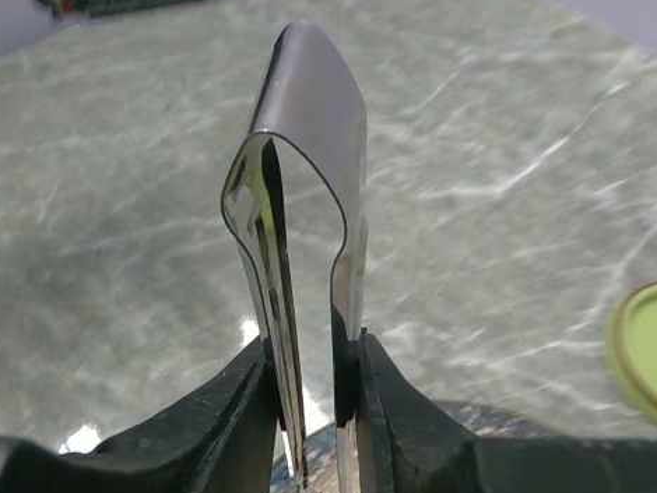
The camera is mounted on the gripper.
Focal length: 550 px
Input: Farther one, the spot at pixel (505, 71) or the spot at pixel (448, 263)?
Output: The spot at pixel (505, 71)
Input: Farther one, the spot at pixel (4, 76) or the spot at pixel (626, 462)?
Output: The spot at pixel (4, 76)
Input: Farther one, the spot at pixel (530, 425) or the spot at pixel (313, 295)?
Output: The spot at pixel (313, 295)
Input: The spot at pixel (650, 151) is how far from the camera?
Output: 0.478 m
Input: How far is the spot at pixel (530, 425) away from the spot at pixel (313, 295)?
Output: 0.171 m
